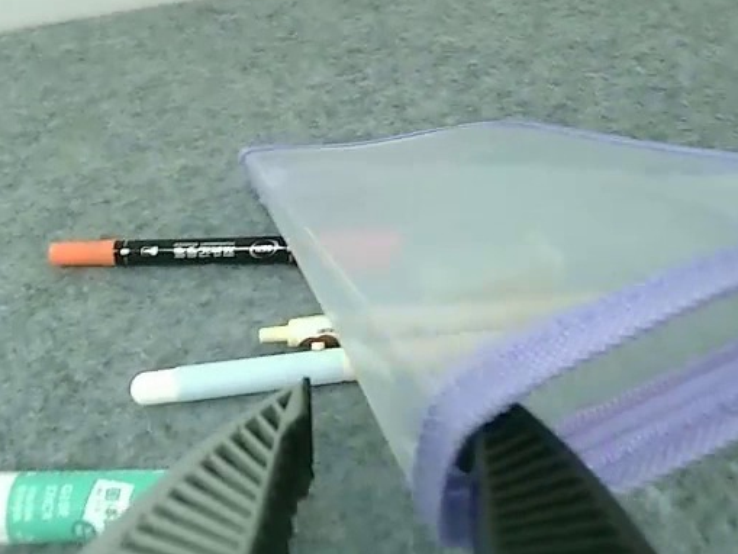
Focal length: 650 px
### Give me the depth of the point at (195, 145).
32.0 centimeters.

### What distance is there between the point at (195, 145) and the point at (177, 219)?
5.3 centimeters.

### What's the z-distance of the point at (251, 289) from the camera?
25.9 centimeters.

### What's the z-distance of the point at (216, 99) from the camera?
34.9 centimeters.

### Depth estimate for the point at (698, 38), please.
44.0 centimeters.

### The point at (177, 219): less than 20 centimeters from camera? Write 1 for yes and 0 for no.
0

